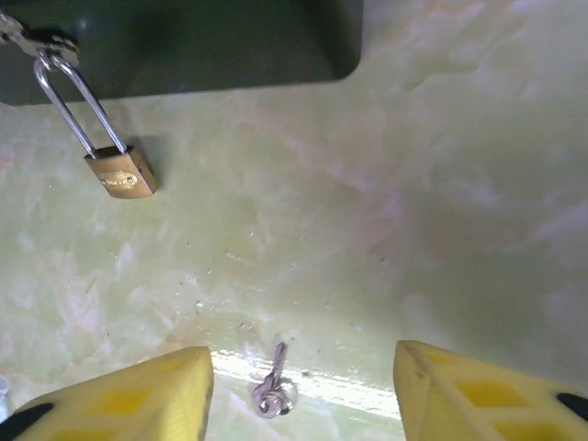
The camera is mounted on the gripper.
### Which is farther from the spot the photo was taken from, the spot at pixel (381, 287) or the spot at pixel (206, 273)?
spot at pixel (206, 273)

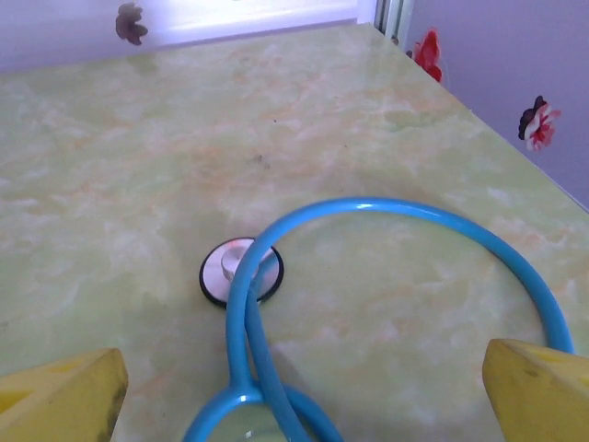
### Which is farther from the spot the photo was taken from, the spot at pixel (97, 148) or the spot at pixel (208, 79)?
spot at pixel (208, 79)

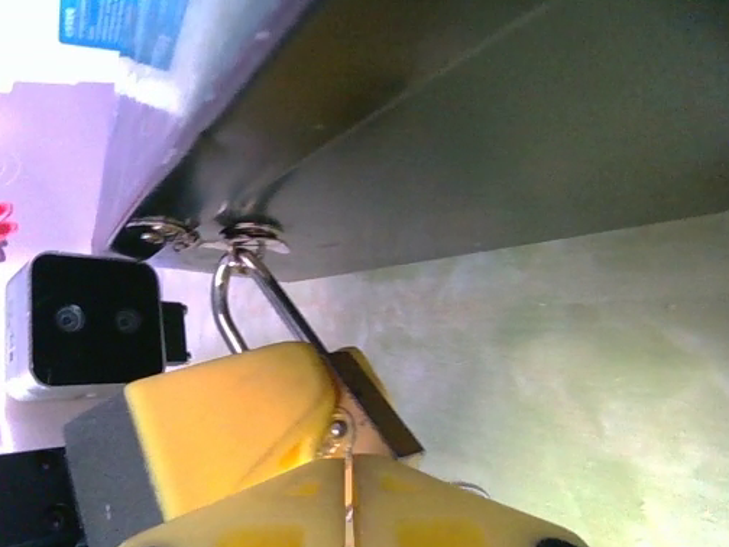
### Which is farther from the spot the photo was taken from, the spot at pixel (666, 303) or the spot at pixel (537, 288)?
spot at pixel (537, 288)

